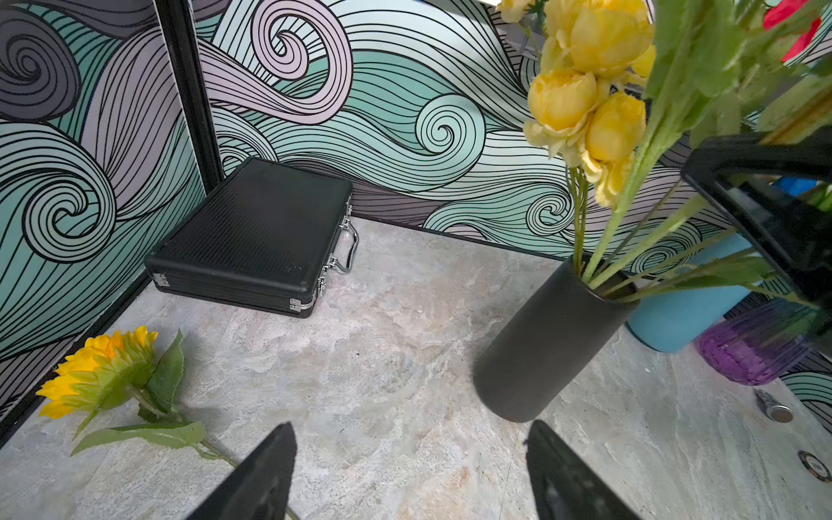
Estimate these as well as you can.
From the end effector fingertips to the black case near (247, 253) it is 39 centimeters.
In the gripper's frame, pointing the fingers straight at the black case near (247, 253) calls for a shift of 23 centimeters left and 8 centimeters down.
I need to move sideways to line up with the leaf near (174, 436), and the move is 22 centimeters left.
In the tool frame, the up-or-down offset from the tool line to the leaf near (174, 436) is 17 centimeters down.
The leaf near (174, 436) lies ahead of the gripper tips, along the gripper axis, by 12 centimeters.
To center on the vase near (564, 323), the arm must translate right.
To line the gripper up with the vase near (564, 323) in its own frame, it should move 15 centimeters right and 9 centimeters down.
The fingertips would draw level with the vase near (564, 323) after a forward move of 17 centimeters.
